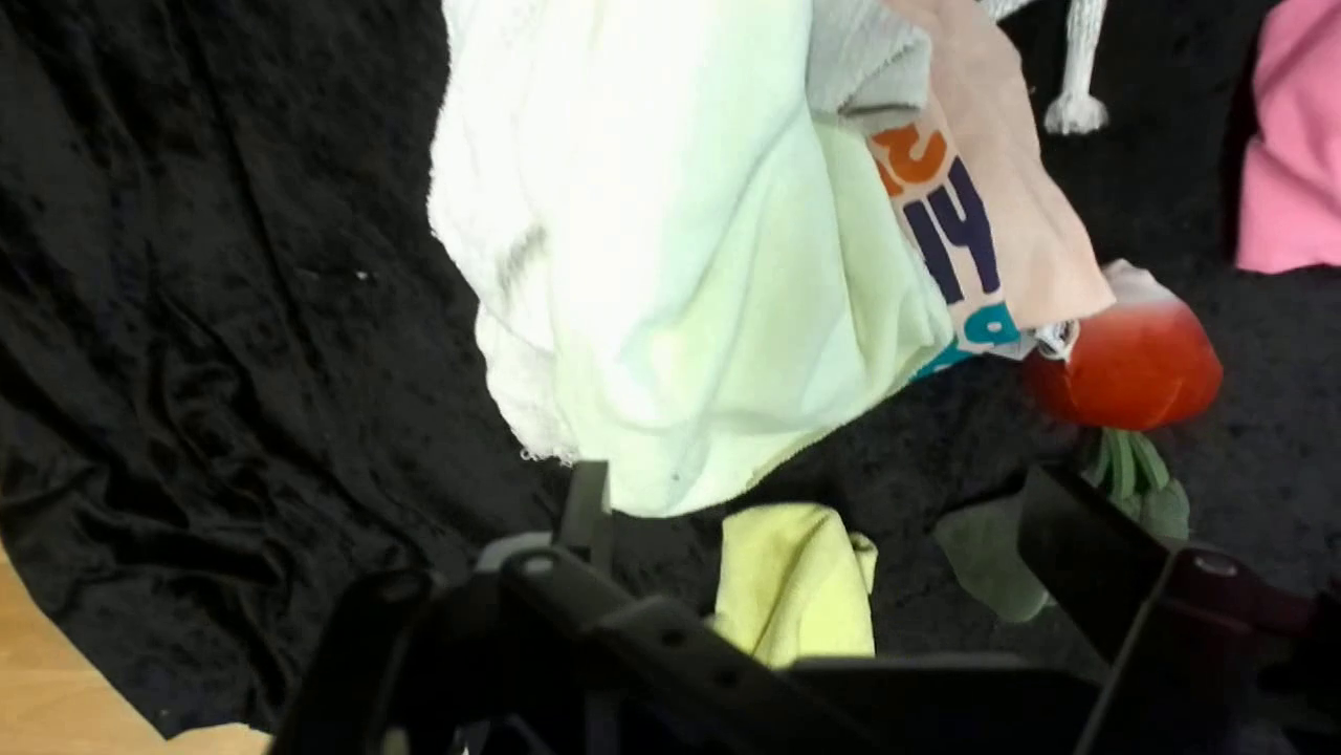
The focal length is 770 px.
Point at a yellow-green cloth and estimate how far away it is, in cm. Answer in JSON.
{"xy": [798, 567], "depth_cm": 39.1}
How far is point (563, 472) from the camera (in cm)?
43.5
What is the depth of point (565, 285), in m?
0.255
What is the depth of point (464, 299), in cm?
41.2
